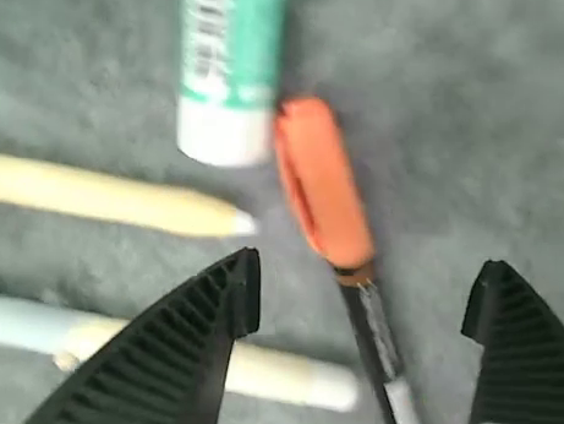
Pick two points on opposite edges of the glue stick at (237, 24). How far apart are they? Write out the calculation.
Actual span ~ 2.0 cm
Endpoints: (182, 23), (281, 25)
Span in the image = sqrt((281 - 182)**2 + (25 - 23)**2) = 99 px
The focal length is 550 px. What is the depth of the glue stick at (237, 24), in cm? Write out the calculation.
Depth = focal length * actual span / span in the image = 550 * 2.0 / 99 = 11.1 cm
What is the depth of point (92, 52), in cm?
12.9
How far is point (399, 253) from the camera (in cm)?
14.8
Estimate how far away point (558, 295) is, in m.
0.153
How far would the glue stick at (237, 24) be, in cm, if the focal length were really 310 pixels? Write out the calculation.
Depth = focal length * actual span / span in the image = 310 * 2.0 / 99 = 6.3 cm
